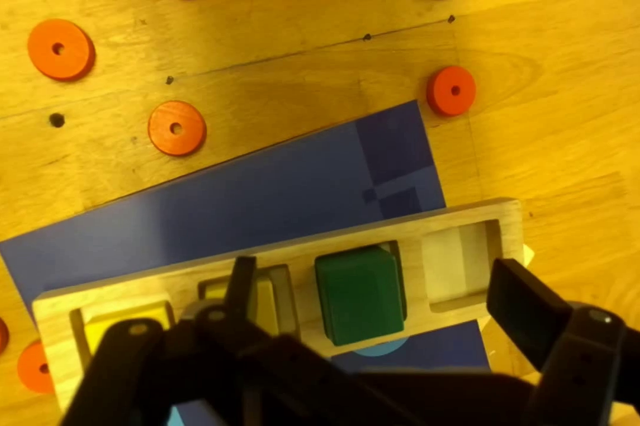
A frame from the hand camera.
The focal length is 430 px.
Give me the width of the green block, please. Reply in plain English. About 0.036 m, judging by the image.
depth of the green block
Reply in plain English. Its depth is about 0.182 m.
distance from camera to the purple-blue box? Reply in plain English. Depth: 0.193 m.
Estimate how far from the lens the long light wooden tray is. Reply in plain English. Approximately 0.203 m.
